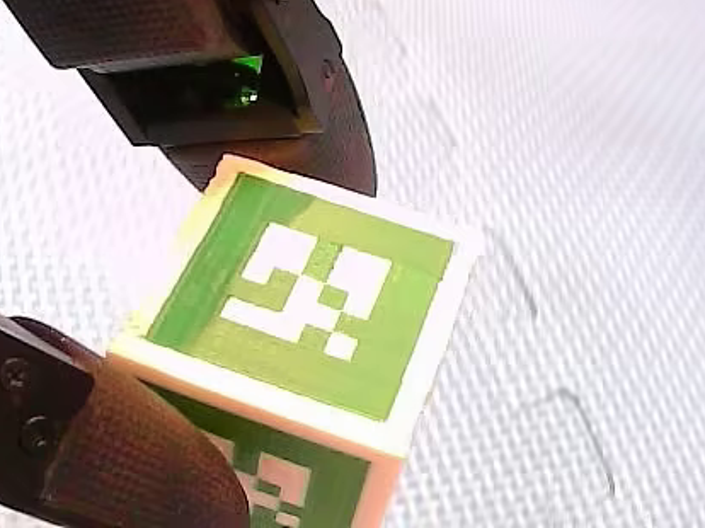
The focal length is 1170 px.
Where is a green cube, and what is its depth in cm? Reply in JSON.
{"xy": [297, 327], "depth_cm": 11.7}
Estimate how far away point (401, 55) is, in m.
0.37
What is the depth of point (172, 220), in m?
0.29
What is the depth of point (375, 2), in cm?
39.4
